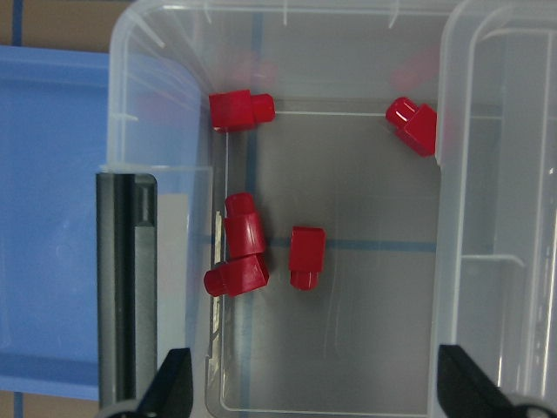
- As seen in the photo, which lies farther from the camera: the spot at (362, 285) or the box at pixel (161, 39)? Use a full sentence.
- Out of the spot at (362, 285) and the box at pixel (161, 39), the one further from the camera is the spot at (362, 285).
